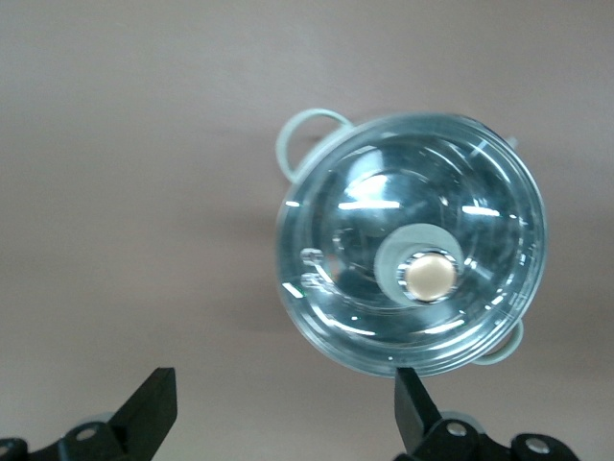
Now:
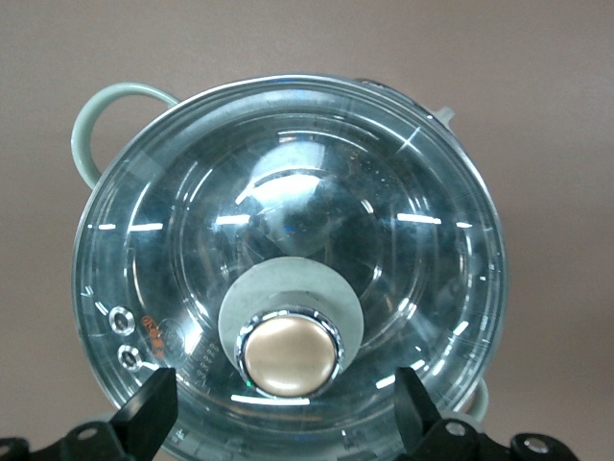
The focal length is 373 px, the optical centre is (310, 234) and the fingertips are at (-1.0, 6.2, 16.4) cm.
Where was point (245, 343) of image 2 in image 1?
[406, 268]
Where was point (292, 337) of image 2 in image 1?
[433, 266]
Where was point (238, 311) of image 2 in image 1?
[392, 254]
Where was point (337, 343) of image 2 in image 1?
[458, 270]
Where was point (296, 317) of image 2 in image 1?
[436, 255]
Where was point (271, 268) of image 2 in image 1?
[412, 229]
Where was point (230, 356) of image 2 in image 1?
[388, 281]
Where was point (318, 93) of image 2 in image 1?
[439, 126]
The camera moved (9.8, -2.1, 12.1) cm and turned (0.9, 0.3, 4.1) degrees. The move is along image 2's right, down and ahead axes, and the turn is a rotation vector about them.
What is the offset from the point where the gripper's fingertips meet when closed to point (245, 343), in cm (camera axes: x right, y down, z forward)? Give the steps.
Same point in image 1: (406, 268)
Lens distortion: small
Corrected for the turn = (406, 268) rotated by (-0.9, -0.3, -4.1) degrees = (406, 267)
Shift in x = 406 − 245 = 161 px
Pixels from centre = 406 − 310 = 96 px
Depth = (focal length × move right − pixels from centre × move ahead) ÷ shift = (373 × 9.8 − 96 × 12.1) ÷ 161 = (3655.4 − 1161.6) ÷ 161 = 2493.8 ÷ 161 = 15.5 cm
Right of the camera = (x − centre x) × depth ÷ focal length = (245 − 310) × 15.5 ÷ 373 = -2.7 cm
Down from the camera = (y − centre y) × depth ÷ focal length = (343 − 234) × 15.5 ÷ 373 = 4.5 cm
From the fingertips = (right, down, depth) − fingertips = (-2.7, 4.5, 15.5) − (-1.0, 6.2, 16.4) = (-1.7, -1.7, -0.9) cm
Between the fingers? no
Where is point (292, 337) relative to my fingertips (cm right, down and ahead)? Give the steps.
Same point in image 1: (433, 266)
Lens distortion: small
Corrected for the turn = (433, 266) rotated by (-0.9, -0.3, -4.1) degrees = (433, 263)
Shift in x = 433 − 292 = 141 px
Pixels from centre = 433 − 310 = 123 px
Depth = (focal length × move right − pixels from centre × move ahead) ÷ shift = (373 × 9.8 − 123 × 12.1) ÷ 141 = (3655.4 − 1488.3) ÷ 141 = 2167.1 ÷ 141 = 15.4 cm
Right of the camera = (x − centre x) × depth ÷ focal length = (292 − 310) × 15.4 ÷ 373 = -0.7 cm
Down from the camera = (y − centre y) × depth ÷ focal length = (337 − 234) × 15.4 ÷ 373 = 4.3 cm
From the fingertips = (right, down, depth) − fingertips = (-0.7, 4.3, 15.4) − (-1.0, 6.2, 16.4) = (0.3, -1.9, -1.0) cm
Between the fingers? no
